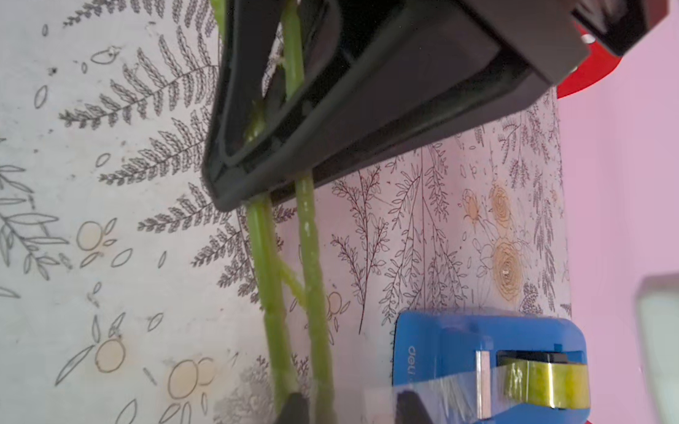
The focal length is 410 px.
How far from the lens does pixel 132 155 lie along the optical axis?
13.8 cm

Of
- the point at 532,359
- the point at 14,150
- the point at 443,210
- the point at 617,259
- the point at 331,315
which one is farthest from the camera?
the point at 617,259

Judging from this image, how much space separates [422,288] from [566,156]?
11.06 inches

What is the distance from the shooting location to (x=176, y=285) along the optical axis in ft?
0.471

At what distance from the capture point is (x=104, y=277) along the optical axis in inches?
5.11

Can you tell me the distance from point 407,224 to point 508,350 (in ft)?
0.251

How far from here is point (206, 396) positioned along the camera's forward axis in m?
0.147

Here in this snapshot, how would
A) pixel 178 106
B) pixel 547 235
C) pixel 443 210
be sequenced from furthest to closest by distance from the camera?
pixel 547 235 → pixel 443 210 → pixel 178 106

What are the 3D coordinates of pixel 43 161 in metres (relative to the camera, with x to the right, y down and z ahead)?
(-0.086, -0.014, 0.122)

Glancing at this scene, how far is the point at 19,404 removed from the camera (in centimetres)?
11.5

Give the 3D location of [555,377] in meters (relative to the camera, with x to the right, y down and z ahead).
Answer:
(0.105, 0.074, 0.200)

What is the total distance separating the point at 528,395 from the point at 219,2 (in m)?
0.217

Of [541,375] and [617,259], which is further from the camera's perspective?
[617,259]

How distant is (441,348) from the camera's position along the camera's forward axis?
19.0 centimetres

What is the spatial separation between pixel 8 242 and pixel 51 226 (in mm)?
10

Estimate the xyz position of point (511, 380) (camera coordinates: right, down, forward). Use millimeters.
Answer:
(84, 76, 202)

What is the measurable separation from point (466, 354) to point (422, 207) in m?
0.080

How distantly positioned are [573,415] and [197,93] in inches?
9.10

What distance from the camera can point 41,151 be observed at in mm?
122

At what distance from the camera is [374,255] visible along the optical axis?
0.206 metres

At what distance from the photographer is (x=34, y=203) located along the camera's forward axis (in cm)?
12.0

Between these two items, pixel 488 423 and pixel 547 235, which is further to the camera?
pixel 547 235

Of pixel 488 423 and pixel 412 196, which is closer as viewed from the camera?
pixel 488 423
